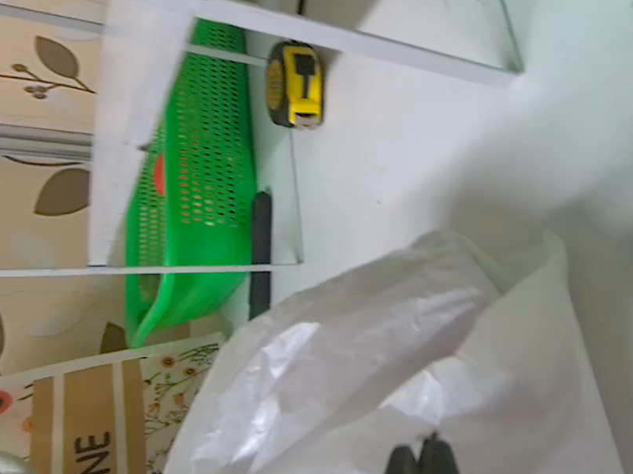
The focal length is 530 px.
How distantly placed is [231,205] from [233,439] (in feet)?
1.274

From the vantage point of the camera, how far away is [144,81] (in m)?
0.229

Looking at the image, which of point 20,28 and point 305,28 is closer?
point 305,28

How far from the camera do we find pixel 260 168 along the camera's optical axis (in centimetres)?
60.1

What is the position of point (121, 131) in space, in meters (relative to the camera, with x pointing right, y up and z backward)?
(-0.095, 0.052, -0.287)

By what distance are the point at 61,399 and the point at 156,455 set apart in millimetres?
109

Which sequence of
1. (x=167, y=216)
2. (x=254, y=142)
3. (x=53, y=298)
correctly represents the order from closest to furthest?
(x=167, y=216), (x=254, y=142), (x=53, y=298)

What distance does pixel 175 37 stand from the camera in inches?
7.97

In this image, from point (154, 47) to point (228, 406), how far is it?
129 millimetres

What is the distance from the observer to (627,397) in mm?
192

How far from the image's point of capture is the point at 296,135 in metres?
0.511

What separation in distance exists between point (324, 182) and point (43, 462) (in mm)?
372

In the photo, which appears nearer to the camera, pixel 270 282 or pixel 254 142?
pixel 270 282

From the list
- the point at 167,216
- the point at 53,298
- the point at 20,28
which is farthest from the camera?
the point at 53,298

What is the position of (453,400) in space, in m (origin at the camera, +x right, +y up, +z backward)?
(0.043, -0.046, -0.163)

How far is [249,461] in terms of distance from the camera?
0.661 feet

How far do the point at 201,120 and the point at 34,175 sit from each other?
459 millimetres

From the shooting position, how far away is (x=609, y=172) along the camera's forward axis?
197 millimetres

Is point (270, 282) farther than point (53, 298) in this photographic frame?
No

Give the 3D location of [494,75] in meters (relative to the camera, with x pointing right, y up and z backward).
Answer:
(0.086, 0.073, -0.237)

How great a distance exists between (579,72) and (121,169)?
231mm

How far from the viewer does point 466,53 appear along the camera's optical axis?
0.280 m

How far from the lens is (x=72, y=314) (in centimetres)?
88.0
